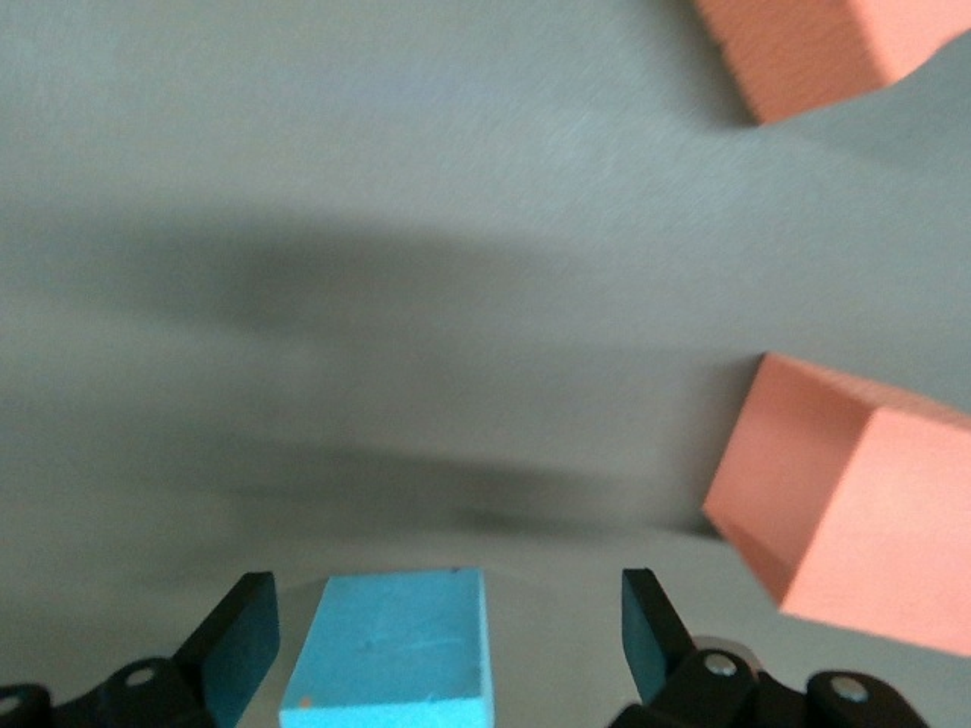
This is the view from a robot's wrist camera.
Which direction, left or right, would the blue block near (396, 648) need to go to end up on the other side of the orange cube near (841, 493) as seen by the camera? Answer in JSON. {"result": "right"}
Placing cropped thumbnails of the blue block near (396, 648) and the orange cube near (841, 493) side by side in their original left-to-right order, which would be at the left end, the blue block near (396, 648) or the orange cube near (841, 493)? Answer in JSON. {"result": "the blue block"}
